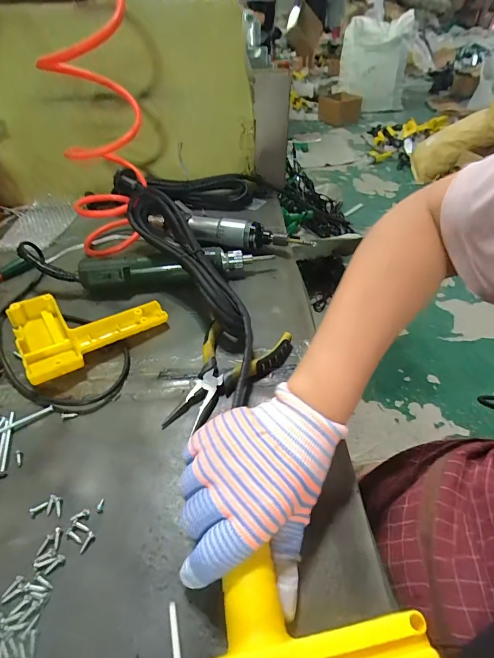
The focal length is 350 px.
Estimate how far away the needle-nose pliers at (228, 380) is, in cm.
35.2
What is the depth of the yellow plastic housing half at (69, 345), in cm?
40.5
